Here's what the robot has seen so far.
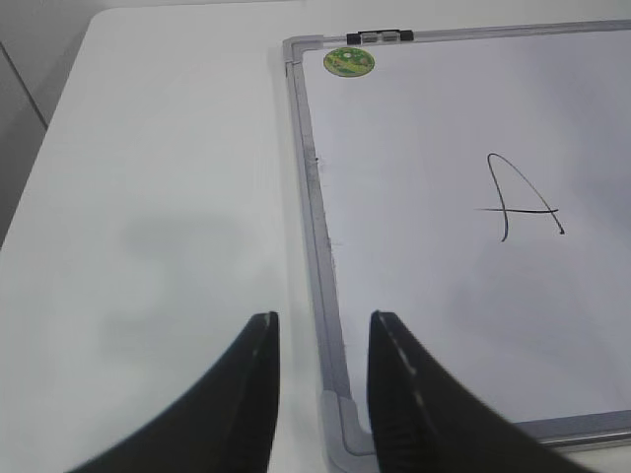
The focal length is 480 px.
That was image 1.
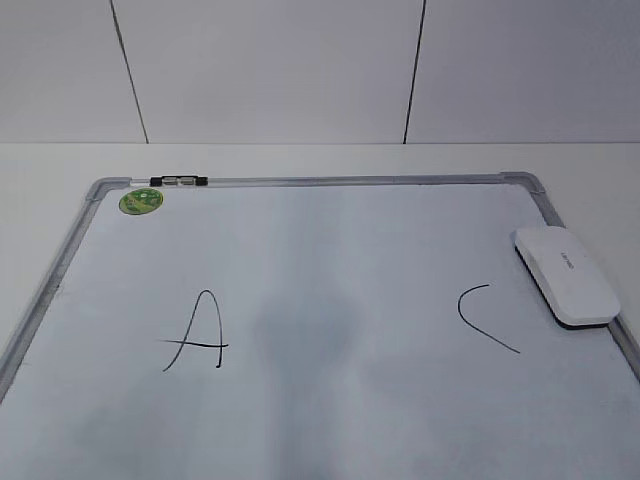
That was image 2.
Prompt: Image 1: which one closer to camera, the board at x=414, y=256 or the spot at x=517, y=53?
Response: The board at x=414, y=256.

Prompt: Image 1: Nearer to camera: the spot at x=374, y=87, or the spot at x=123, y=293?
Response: The spot at x=123, y=293.

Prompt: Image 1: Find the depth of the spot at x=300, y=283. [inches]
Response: 13.8 in.

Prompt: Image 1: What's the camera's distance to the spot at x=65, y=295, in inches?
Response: 13.6 in.

